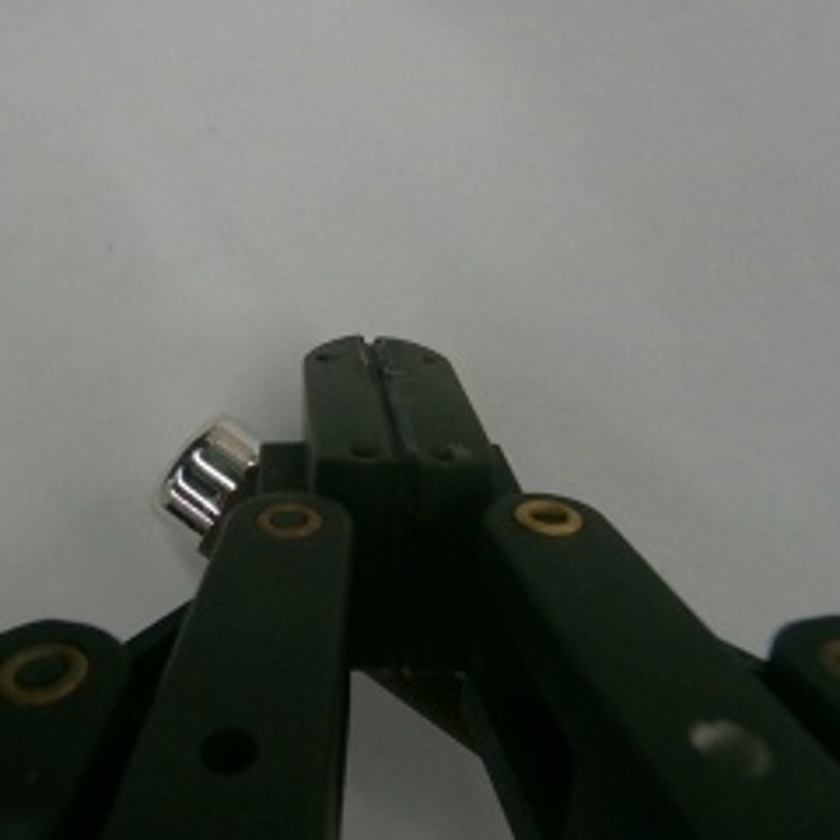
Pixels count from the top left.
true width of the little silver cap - 1 cm
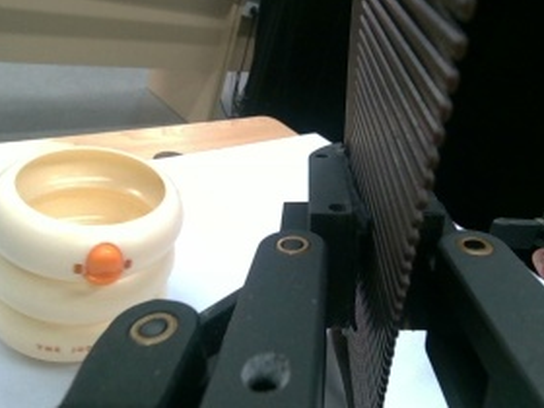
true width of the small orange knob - 2 cm
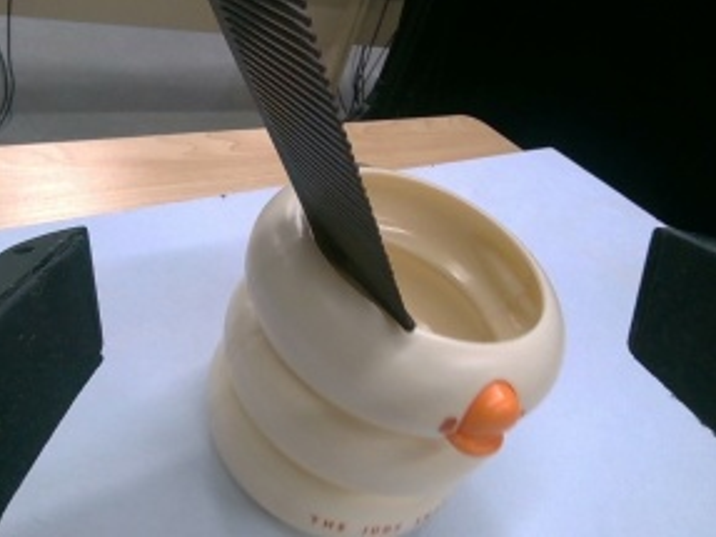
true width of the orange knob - 2 cm
